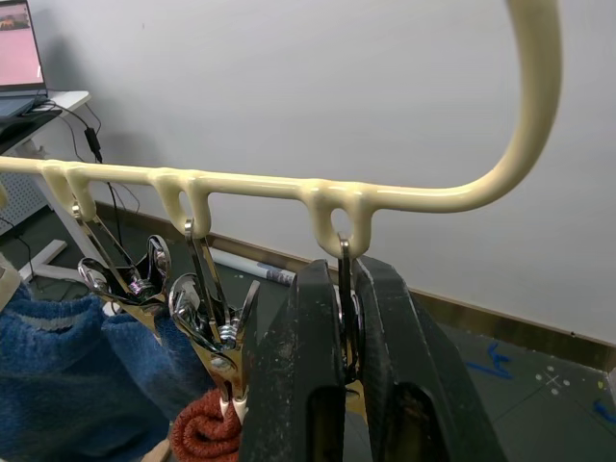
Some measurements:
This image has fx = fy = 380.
Question: camera-to-point [254, 266] minus camera-to-point [452, 295]?
a: 0.119m
b: 0.250m
c: 0.172m
d: 0.082m
Answer: b

Question: In this image, which is closer: point [236, 179] or point [530, 145]?
a: point [236, 179]
b: point [530, 145]
Answer: b

Question: how far away is point [311, 275] from the camera in this shot
a: 0.049m
b: 0.084m
c: 0.144m
d: 0.029m
Answer: b

Question: Which is nearer to us in this shot, point [541, 328] or point [452, 196]?
a: point [452, 196]
b: point [541, 328]
Answer: a

